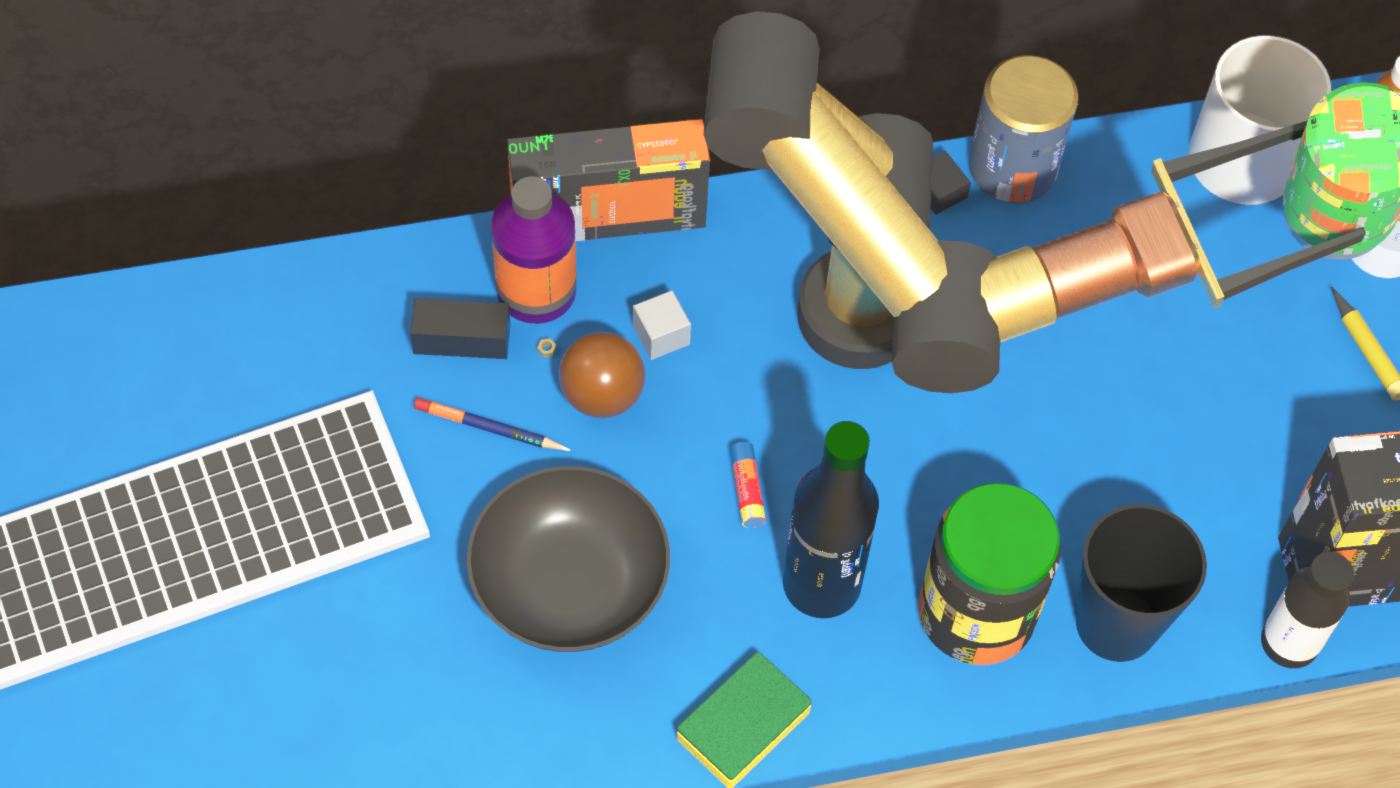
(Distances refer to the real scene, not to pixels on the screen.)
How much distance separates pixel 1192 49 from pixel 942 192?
726 millimetres

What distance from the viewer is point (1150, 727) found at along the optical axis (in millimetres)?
2532

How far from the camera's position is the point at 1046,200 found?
2065mm

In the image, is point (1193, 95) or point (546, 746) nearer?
point (546, 746)

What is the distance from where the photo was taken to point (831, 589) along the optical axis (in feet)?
6.02

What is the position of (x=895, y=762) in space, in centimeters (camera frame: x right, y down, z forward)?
(14.3, 26.9, 183.6)

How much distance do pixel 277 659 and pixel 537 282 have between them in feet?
1.14

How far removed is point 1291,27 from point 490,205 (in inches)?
34.10

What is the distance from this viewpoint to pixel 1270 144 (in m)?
1.79

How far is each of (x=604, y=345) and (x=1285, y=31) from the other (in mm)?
1078

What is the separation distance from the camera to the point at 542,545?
1897 mm

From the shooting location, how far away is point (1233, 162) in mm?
2026

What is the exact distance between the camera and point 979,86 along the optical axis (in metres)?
2.63

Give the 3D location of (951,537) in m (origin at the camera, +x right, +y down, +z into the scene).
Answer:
(0.176, 0.101, 1.763)

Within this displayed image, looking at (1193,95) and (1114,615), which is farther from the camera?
(1193,95)

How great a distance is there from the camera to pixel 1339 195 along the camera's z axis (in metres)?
1.73

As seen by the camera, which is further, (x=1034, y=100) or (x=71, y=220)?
(x=71, y=220)
